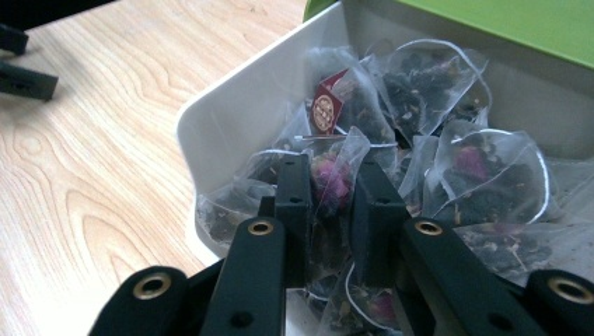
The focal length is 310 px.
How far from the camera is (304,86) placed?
154 mm

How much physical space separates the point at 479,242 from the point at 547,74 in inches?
3.31

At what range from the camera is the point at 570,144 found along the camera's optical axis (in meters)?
0.13

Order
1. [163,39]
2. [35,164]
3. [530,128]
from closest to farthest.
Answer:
[530,128]
[35,164]
[163,39]

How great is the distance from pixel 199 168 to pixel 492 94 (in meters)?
0.14

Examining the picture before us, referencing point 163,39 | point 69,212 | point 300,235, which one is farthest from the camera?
point 163,39

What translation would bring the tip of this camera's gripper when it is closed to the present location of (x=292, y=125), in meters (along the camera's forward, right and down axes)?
(0.033, -0.011, -0.027)

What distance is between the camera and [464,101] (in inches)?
5.43

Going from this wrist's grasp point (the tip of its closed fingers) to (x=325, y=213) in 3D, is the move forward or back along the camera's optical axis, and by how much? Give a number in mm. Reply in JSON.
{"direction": "back", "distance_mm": 21}

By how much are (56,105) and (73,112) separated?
0.067ft

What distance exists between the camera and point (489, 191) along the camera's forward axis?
0.304 feet

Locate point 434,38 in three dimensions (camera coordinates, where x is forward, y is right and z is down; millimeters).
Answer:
(134, 61, -57)

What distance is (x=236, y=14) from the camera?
0.38 m

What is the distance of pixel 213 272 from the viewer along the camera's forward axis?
6.8cm

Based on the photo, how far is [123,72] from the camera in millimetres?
303

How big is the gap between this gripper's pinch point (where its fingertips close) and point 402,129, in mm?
52

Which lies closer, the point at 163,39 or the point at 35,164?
the point at 35,164

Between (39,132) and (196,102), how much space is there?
0.23 metres

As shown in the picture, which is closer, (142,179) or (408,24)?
(408,24)

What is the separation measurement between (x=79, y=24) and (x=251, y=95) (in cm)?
35.4

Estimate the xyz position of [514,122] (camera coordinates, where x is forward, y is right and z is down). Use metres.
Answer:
(0.140, 0.101, -0.021)

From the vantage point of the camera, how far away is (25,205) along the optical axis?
0.691ft

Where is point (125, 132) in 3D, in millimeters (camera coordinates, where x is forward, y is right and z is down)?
(254, -143, -30)

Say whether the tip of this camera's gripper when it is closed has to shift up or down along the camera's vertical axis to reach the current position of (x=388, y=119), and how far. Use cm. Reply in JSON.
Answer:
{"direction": "up", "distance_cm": 2.8}

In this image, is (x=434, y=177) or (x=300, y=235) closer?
(x=300, y=235)

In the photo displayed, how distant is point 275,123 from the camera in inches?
6.02
